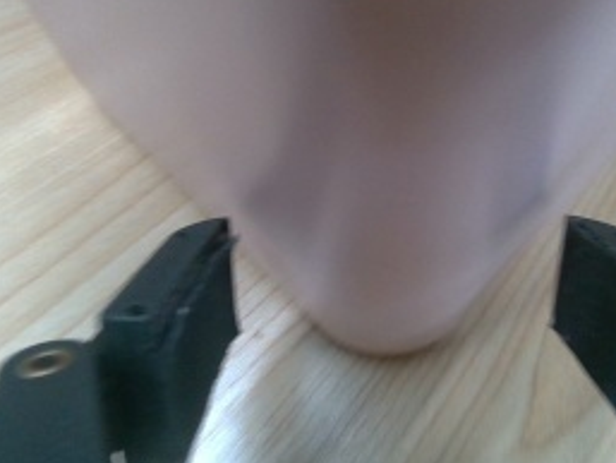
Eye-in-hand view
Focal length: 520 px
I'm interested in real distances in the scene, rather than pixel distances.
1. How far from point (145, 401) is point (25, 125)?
13.4 centimeters
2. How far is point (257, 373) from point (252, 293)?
2.1 centimeters
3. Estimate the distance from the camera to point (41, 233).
15.2 centimeters
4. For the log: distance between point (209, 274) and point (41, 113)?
12.3 centimeters
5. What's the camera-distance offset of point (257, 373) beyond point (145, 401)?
6.0 centimeters
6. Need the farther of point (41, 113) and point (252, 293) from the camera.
Point (41, 113)
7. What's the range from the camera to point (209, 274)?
8.2 centimeters
